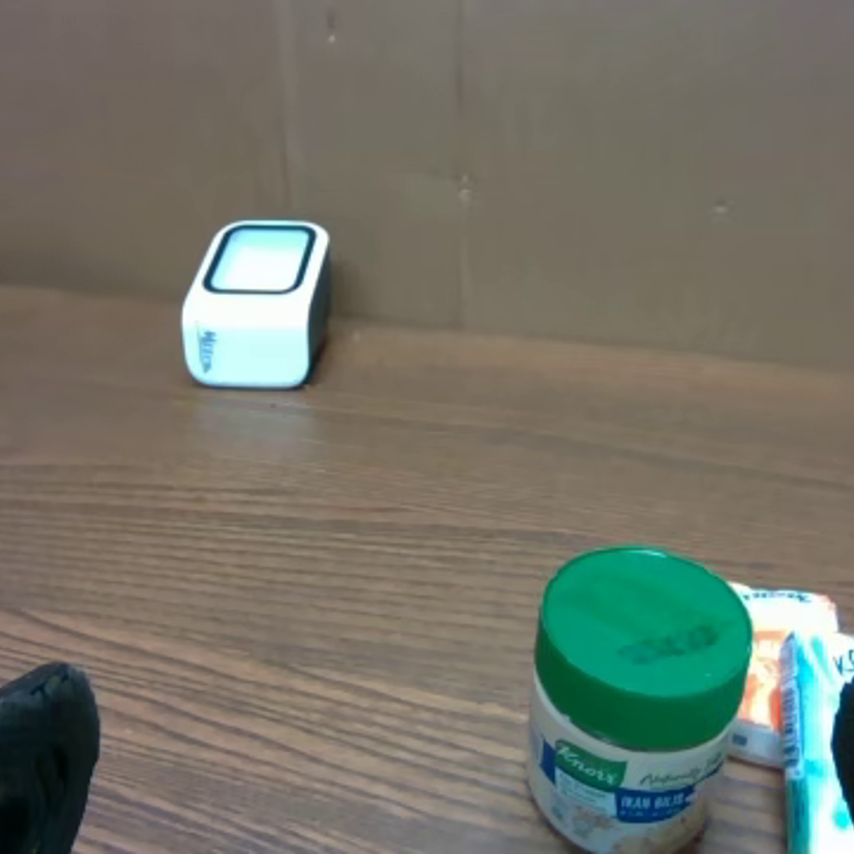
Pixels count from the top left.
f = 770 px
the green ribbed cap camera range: 227 millimeters.
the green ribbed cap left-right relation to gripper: Right.
